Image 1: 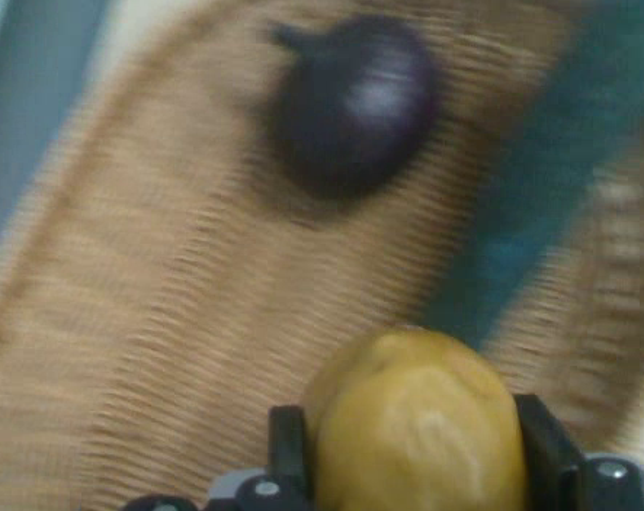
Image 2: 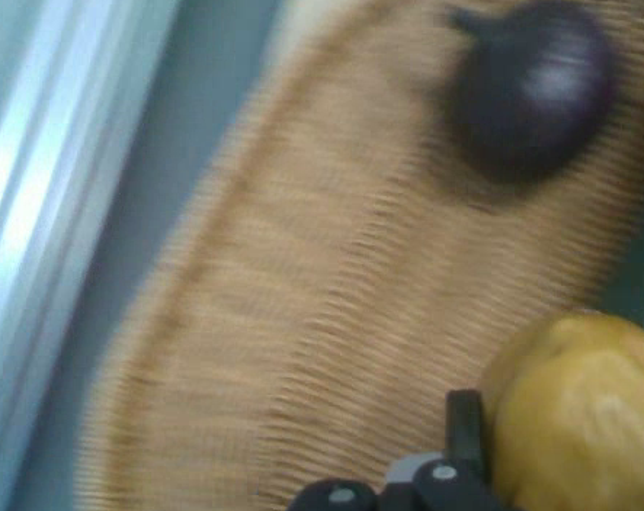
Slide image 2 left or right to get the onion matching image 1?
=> left
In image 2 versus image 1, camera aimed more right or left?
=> left
